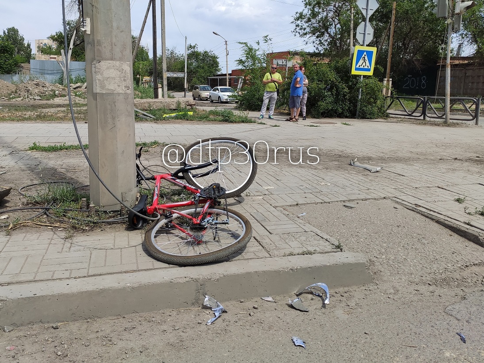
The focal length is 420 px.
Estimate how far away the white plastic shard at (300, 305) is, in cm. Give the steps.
Opposite edges: (296, 297), (307, 311)
Real span ≈ 13.4 cm
Span in pixels = sqrt((307 - 296)^2 + (311 - 297)^2) = 18 px
Distance = focal length * real span / span in pixels = 420 * 13.4 / 18 = 312.7 cm
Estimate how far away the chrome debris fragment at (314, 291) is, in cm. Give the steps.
Opposite edges: (295, 292), (329, 302)
Real span ≈ 27.0 cm
Span in pixels = sqrt((329 - 295)^2 + (302 - 292)^2) = 35 px
Distance = focal length * real span / span in pixels = 420 * 27.0 / 35 = 324.0 cm
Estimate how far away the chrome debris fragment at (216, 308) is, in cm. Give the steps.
Opposite edges: (204, 296), (220, 315)
Real span ≈ 17.6 cm
Span in pixels = sqrt((220 - 204)^2 + (315 - 296)^2) = 25 px
Distance = focal length * real span / span in pixels = 420 * 17.6 / 25 = 295.7 cm
